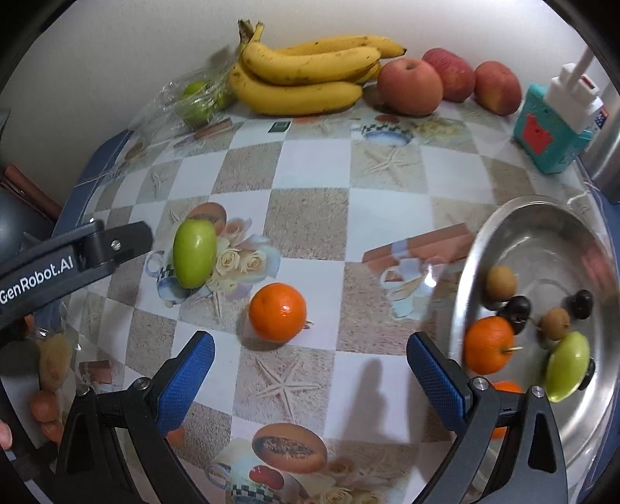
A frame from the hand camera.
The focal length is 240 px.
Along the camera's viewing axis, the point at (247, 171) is 212 mm out.
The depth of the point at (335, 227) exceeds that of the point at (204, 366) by 79 mm.
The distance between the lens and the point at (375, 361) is 140 mm.
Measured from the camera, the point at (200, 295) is 181 mm away.
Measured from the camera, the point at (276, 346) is 156 mm away.
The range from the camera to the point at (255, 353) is 156 mm.
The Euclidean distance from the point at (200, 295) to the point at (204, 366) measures 97 mm.
